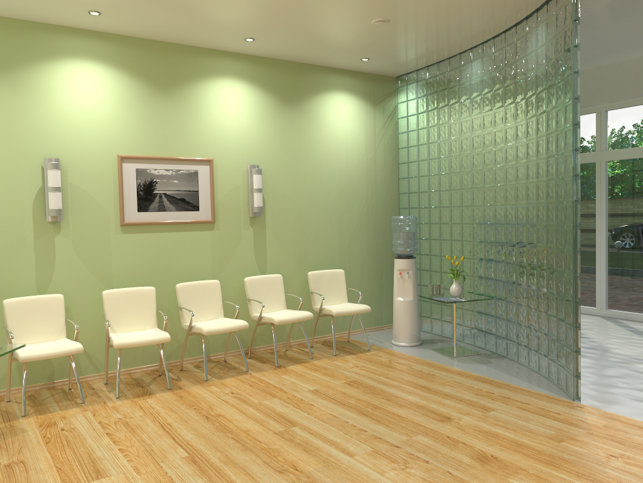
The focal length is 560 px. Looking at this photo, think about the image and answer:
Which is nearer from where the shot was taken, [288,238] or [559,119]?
[559,119]

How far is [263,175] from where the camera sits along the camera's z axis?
637 cm

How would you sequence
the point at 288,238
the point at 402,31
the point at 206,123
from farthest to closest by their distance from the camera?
1. the point at 288,238
2. the point at 206,123
3. the point at 402,31

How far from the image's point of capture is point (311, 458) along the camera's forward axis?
354 centimetres

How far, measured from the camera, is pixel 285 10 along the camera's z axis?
4.92 metres

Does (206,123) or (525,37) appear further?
(206,123)

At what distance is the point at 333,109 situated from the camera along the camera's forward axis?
22.6 ft

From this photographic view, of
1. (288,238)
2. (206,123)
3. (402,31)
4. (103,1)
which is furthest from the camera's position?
(288,238)

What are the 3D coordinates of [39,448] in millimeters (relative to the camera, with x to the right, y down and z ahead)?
(-1916, 1408, 3789)

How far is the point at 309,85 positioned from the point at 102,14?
2.52 m

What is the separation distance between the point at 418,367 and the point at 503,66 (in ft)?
10.4

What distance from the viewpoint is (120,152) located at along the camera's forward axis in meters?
5.49

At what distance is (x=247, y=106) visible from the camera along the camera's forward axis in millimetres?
6235

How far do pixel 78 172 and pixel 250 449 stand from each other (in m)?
3.17

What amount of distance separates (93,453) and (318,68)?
4873 millimetres

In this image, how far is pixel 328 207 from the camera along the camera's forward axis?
6.88 metres

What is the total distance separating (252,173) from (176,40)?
1557 mm

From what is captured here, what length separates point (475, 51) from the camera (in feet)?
20.2

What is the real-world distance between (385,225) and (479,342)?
1985 mm

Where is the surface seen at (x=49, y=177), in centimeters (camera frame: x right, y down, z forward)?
(-246, -58, 503)

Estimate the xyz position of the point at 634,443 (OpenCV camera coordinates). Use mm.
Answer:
(2046, 1320, 3640)

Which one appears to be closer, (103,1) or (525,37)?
(103,1)

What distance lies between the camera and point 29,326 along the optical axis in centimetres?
488
